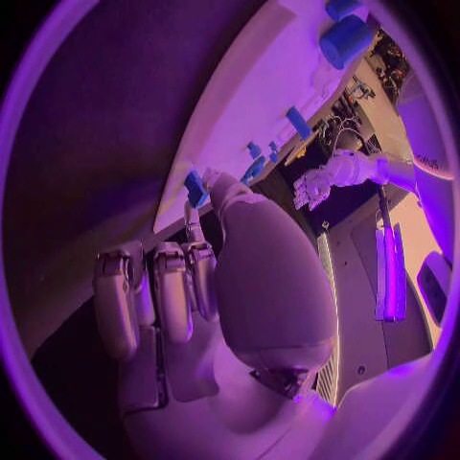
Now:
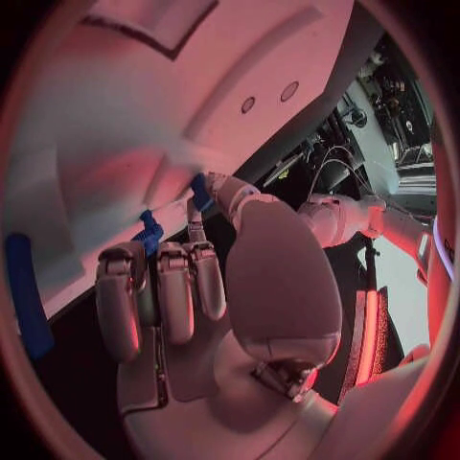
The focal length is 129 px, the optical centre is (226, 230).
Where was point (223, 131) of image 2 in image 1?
[306, 111]
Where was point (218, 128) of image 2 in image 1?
[307, 110]
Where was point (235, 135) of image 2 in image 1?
[306, 113]
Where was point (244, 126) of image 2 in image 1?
[310, 109]
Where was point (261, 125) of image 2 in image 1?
[313, 109]
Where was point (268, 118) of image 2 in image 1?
[316, 106]
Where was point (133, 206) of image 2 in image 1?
[276, 133]
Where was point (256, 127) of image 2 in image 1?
[311, 110]
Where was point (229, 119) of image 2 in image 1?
[310, 107]
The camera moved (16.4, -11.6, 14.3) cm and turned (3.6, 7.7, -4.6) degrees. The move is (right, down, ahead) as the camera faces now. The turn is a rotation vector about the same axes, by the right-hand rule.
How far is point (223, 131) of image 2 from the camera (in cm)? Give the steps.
In image 1: (306, 111)
Lens distortion: too large to triangulate
Estimated depth ≈ 9.4 cm
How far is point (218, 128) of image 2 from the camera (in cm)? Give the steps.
In image 1: (307, 110)
Lens distortion: too large to triangulate
Estimated depth ≈ 8.7 cm
